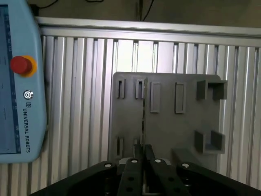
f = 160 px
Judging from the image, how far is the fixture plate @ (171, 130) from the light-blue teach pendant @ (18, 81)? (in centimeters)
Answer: 29.0 centimeters.
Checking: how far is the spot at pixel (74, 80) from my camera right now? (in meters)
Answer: 0.319 meters.
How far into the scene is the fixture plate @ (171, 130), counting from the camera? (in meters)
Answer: 0.308 meters.
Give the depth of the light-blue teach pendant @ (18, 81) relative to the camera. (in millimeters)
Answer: 277 millimeters.
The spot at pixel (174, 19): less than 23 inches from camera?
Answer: Nope.
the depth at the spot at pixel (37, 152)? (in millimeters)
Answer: 287 millimeters.
